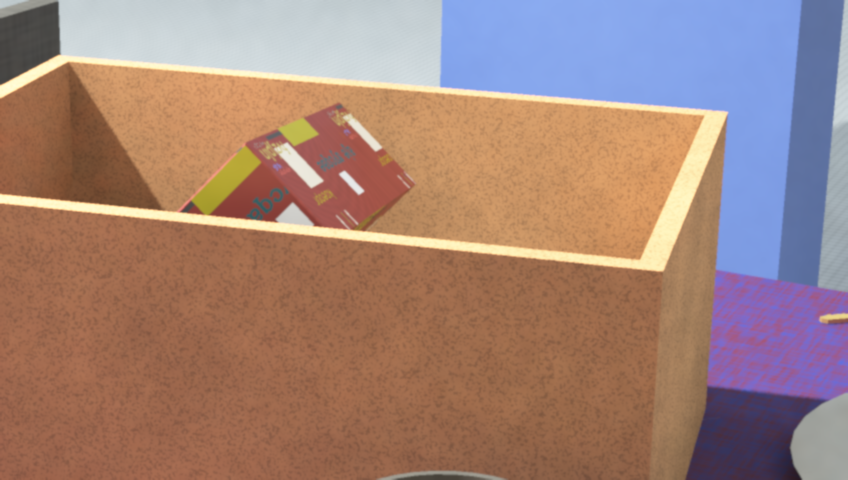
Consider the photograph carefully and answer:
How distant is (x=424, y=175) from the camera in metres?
1.060

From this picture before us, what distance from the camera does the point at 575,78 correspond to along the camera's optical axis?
2641 millimetres

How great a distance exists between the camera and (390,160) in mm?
1023

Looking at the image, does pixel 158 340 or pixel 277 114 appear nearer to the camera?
pixel 158 340

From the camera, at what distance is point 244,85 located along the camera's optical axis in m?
1.069

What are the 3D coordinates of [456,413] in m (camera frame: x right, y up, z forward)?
(0.014, -0.074, 0.821)

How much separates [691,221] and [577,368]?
0.376ft

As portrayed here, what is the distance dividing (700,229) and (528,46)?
1750 millimetres

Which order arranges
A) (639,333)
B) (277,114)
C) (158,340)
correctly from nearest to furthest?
(639,333), (158,340), (277,114)

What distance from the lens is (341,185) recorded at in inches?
36.49

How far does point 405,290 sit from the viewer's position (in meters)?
0.809

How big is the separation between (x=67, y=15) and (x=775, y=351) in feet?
12.906

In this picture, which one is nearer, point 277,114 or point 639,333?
point 639,333

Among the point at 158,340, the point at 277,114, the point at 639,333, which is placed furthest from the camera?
the point at 277,114

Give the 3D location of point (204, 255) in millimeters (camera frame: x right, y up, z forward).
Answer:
(-94, -7, 828)

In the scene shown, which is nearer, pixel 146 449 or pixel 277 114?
pixel 146 449

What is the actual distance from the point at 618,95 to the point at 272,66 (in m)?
1.907

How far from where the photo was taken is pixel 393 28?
481.9cm

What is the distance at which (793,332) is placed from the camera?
1186mm

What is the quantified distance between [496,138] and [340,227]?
186 millimetres

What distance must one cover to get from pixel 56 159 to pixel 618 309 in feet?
1.382

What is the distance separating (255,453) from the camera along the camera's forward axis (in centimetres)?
85.2

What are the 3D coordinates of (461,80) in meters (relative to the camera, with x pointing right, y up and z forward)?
(0.053, 0.224, 2.718)
